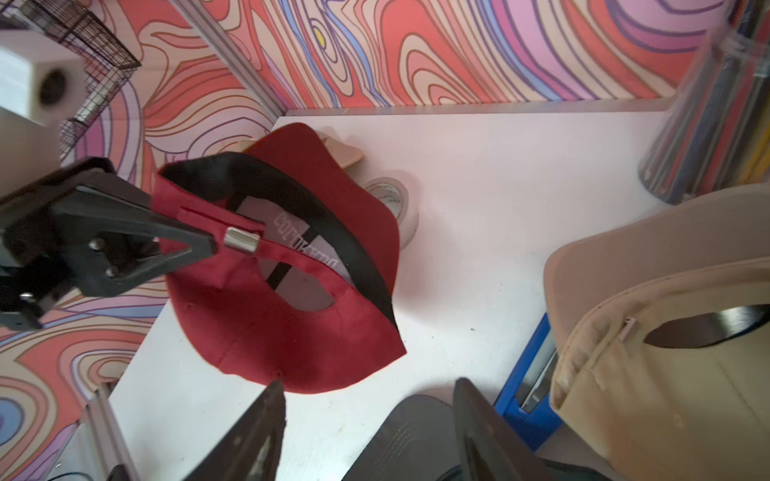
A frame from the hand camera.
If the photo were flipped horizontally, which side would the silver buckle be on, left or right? Right
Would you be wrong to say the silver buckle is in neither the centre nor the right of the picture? No
